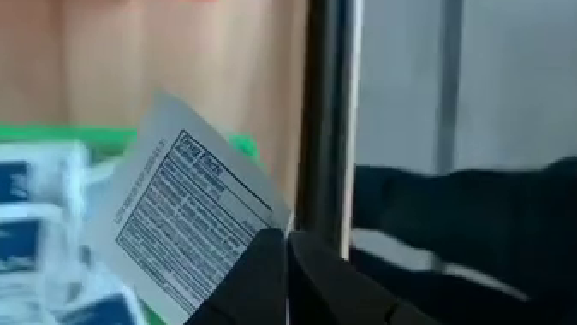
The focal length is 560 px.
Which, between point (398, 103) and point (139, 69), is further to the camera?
point (398, 103)

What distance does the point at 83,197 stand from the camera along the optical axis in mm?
198

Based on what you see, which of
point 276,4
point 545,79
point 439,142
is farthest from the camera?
point 545,79

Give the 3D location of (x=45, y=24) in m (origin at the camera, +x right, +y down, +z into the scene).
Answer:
(-0.108, -0.061, 0.240)

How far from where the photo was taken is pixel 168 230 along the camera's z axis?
11.8 centimetres

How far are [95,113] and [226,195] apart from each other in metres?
0.165

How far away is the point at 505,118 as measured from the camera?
5.915ft

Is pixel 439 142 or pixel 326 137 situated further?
pixel 439 142

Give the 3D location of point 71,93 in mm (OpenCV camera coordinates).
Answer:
(-99, -32, 248)

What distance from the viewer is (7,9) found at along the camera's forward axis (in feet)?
0.756

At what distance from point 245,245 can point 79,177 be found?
0.112 meters

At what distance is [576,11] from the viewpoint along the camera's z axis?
1.976 m

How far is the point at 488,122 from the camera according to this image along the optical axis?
5.756ft

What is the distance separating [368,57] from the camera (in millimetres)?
1460

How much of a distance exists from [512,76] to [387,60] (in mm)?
540

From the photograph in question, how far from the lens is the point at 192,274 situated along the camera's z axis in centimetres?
11.6

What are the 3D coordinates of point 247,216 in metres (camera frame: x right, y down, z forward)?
(-0.008, 0.011, 0.112)

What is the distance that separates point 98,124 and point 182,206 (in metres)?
0.158

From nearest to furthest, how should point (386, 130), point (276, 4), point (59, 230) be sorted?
1. point (59, 230)
2. point (276, 4)
3. point (386, 130)

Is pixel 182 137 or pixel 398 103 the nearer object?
pixel 182 137

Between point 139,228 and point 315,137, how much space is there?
0.201 meters

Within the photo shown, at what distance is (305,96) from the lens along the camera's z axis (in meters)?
0.322
